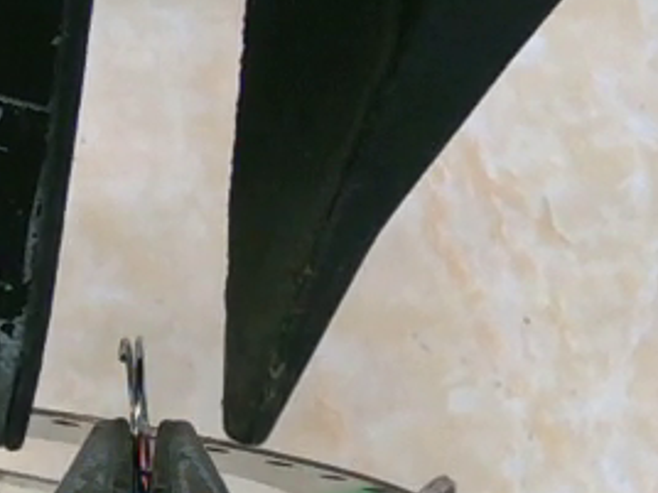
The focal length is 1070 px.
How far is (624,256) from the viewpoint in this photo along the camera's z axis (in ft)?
1.810

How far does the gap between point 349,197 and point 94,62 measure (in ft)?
1.322

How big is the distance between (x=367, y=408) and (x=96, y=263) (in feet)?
0.456

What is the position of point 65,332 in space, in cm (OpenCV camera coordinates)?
(-11.6, 3.8, 45.5)

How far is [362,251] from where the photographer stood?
0.395ft

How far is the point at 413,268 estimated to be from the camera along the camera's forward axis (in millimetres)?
515

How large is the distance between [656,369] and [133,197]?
0.267 metres

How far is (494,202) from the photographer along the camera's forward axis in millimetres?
538

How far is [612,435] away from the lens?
523 mm

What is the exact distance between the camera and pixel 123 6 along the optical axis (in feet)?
1.655

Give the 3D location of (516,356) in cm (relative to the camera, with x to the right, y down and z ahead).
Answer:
(8.6, 5.3, 51.9)

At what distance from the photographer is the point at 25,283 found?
10.9 cm

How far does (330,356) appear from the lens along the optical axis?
49.0 centimetres

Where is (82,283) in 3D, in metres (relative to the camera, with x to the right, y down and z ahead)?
(-0.111, 0.016, 0.463)

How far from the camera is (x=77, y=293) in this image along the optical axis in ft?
1.510
